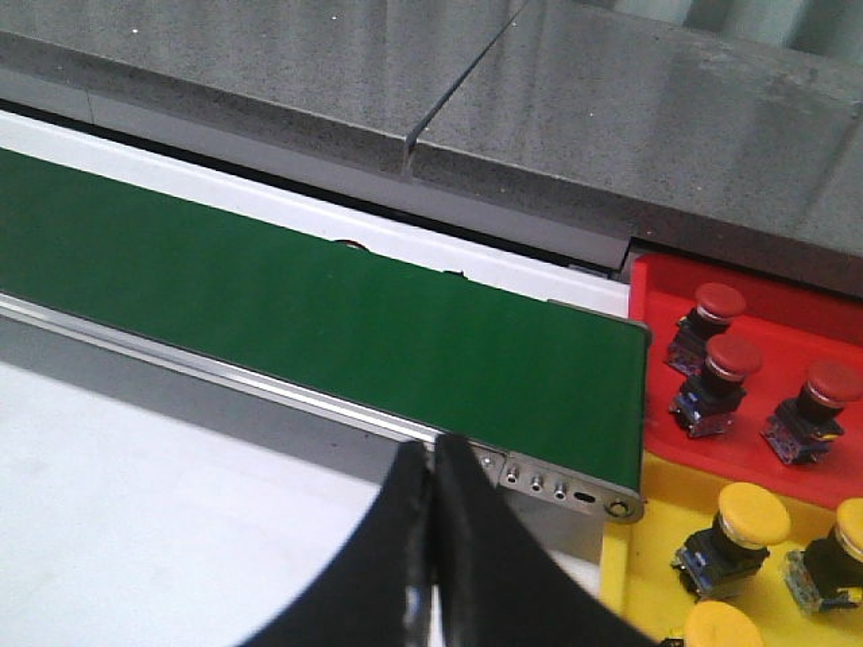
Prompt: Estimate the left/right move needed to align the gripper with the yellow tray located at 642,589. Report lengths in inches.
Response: 4.9 inches to the right

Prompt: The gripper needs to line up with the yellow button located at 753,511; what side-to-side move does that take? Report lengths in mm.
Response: 171 millimeters to the right

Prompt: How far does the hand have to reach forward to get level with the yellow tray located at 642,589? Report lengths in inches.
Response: ~8.7 inches

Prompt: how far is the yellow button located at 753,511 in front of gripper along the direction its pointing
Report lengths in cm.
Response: ~20.3 centimeters

